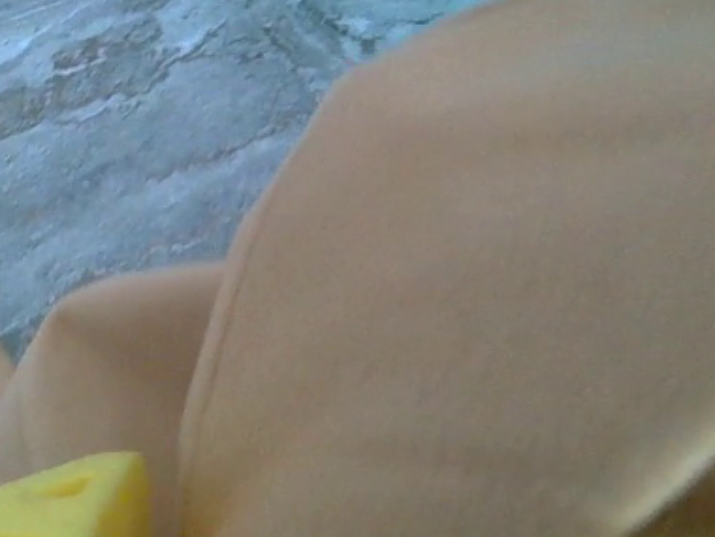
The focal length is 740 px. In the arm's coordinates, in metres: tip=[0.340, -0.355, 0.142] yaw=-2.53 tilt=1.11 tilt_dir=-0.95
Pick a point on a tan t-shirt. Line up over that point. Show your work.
Tan t-shirt: pixel (527, 291)
Spot straight below the gripper: (282, 494)
Gap right in the image: about 0.022 m
Gap up in the image: about 0.005 m
Image right, in the arm's axes = (cos(yaw), sin(yaw)) = (cos(-2.53), sin(-2.53)) = (-0.819, -0.574)
Image up, in the arm's axes = (-sin(yaw), cos(yaw)) = (0.574, -0.819)
Move = gap right * image right + gap up * image up = 0.022 * (-0.819, -0.574) + 0.005 * (0.574, -0.819) = (-0.015, -0.017) m
Target = tip + move = (0.340, -0.355) + (-0.015, -0.017) = (0.325, -0.372) m
Distance to move = sqrt((-0.015)^2 + (-0.017)^2) = 0.023 m
Lined up to begin with (within 0.02 m)? 0.023 >= 0.02, so no
